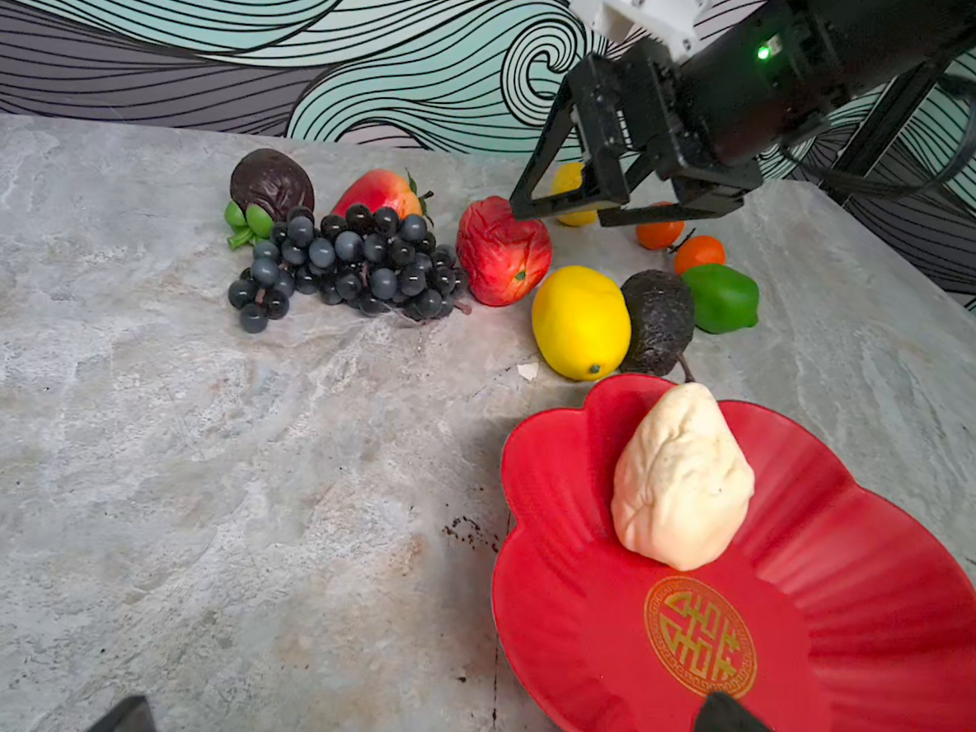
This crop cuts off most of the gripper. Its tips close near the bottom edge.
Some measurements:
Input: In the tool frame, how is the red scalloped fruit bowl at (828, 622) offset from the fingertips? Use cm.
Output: right by 22.3, down by 14.9, forward by 15.4
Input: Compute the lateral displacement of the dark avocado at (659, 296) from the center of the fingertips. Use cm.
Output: right by 17.2
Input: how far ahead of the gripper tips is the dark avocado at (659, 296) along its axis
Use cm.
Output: 32.0
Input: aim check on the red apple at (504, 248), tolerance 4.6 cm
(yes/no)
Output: No.
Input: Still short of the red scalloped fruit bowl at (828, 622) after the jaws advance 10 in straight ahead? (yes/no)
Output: No.
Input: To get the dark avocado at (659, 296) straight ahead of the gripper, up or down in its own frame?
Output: down
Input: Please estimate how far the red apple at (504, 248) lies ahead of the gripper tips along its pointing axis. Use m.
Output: 0.337
